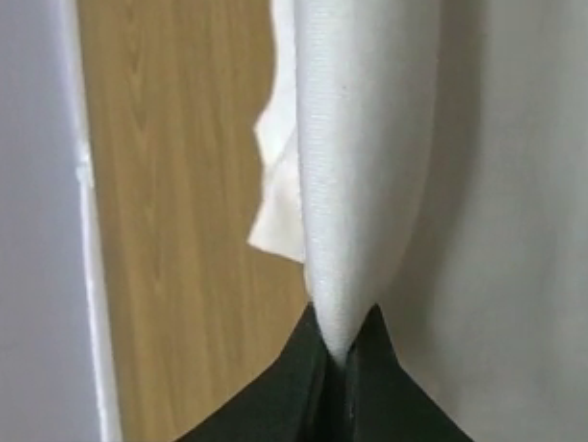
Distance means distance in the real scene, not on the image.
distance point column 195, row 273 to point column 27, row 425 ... 19 cm.
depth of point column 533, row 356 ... 16 cm.
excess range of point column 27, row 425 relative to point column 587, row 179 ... 37 cm.
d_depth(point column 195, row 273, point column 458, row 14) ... 30 cm.
